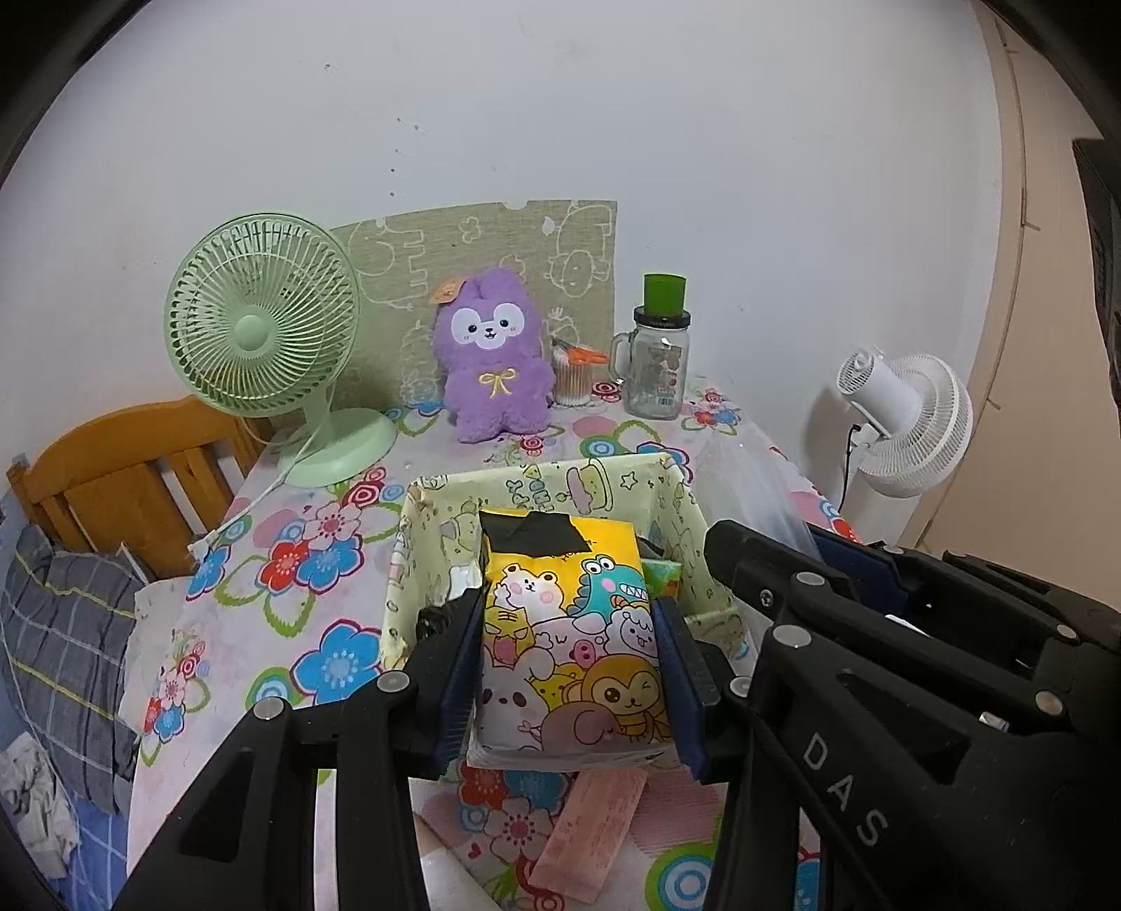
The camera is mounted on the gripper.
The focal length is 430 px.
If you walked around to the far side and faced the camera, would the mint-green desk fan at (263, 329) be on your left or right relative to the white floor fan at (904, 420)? right
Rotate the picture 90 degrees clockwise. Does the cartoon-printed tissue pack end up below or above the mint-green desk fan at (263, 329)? below
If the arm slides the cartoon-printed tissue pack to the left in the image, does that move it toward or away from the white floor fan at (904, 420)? away from
